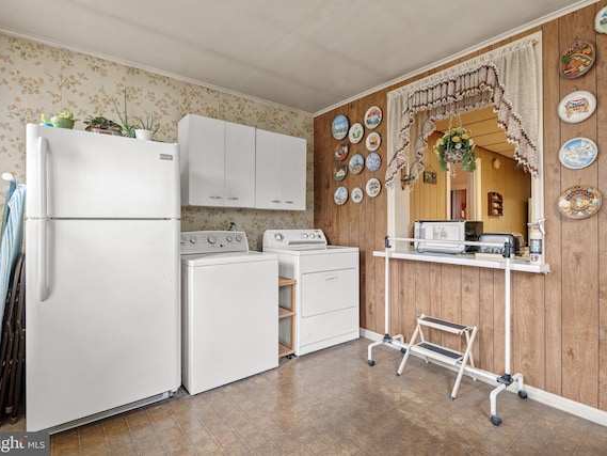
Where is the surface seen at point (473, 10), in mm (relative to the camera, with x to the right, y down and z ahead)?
(1084, -1387, 2037)

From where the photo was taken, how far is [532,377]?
2.17 meters

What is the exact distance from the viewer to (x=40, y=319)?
72.4 inches

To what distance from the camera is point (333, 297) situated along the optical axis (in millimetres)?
3110

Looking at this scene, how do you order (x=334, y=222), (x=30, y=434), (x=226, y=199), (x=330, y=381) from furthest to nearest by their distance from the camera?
(x=334, y=222)
(x=226, y=199)
(x=330, y=381)
(x=30, y=434)

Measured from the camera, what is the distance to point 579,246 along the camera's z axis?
6.42 feet

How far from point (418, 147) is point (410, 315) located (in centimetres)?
155

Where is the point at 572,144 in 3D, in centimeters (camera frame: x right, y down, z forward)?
(168, -52, 197)

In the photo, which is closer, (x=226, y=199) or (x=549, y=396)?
(x=549, y=396)

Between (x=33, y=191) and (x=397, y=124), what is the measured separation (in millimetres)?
2730

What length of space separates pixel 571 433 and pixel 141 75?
13.1 ft

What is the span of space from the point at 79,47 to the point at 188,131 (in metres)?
0.98

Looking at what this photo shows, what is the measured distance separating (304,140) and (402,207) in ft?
4.05

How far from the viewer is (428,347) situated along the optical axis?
2534 mm

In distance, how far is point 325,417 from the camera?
2.03 m

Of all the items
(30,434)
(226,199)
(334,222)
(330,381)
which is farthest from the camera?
(334,222)

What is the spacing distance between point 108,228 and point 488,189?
203 inches

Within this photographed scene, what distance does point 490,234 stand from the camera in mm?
2424

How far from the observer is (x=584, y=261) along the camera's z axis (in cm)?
194

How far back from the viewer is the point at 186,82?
10.2ft

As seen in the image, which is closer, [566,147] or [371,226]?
[566,147]

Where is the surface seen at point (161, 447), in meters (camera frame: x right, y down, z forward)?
(-0.75, 1.17, 1.78)
